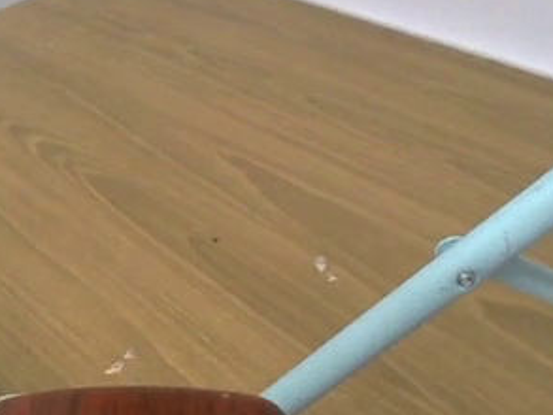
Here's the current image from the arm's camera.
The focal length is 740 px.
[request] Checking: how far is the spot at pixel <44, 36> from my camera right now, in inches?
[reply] Its depth is about 25.3 in.
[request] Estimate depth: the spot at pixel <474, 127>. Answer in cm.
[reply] Maybe 51.3 cm.
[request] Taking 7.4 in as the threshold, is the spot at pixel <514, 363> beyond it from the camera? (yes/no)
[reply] yes
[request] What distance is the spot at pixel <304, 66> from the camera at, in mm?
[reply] About 585 mm.
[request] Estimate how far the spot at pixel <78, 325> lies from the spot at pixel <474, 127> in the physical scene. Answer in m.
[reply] approx 0.293 m
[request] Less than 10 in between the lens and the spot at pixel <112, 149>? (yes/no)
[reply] no
